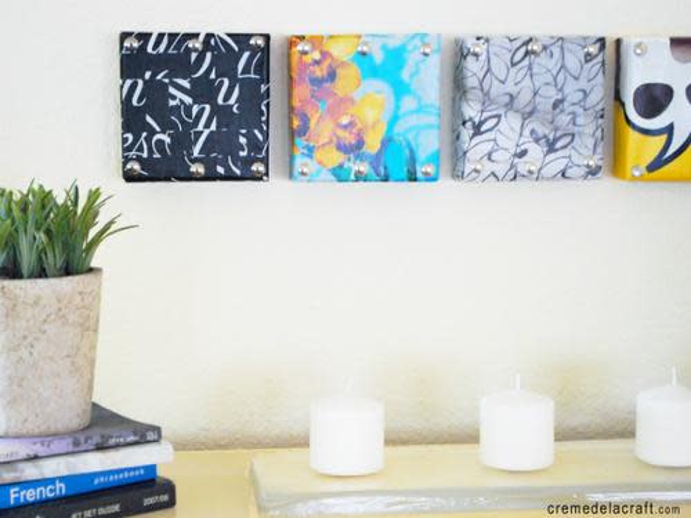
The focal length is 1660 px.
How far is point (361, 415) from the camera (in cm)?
104.3
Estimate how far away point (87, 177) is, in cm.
111.2
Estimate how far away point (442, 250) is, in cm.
114.3
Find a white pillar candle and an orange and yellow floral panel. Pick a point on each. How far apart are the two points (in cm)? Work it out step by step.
White pillar candle: pixel (517, 430), depth ≈ 105.4 cm
Orange and yellow floral panel: pixel (365, 107), depth ≈ 110.2 cm
Gap across the image ≈ 23.1 cm
Depth gap = 110.2 − 105.4 = 4.8 cm
Total distance = √(gap across the image² + depth gap²) = √(23.1² + 4.8²) = 23.6 cm
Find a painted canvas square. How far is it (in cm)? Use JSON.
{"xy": [528, 108], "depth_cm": 111.8}
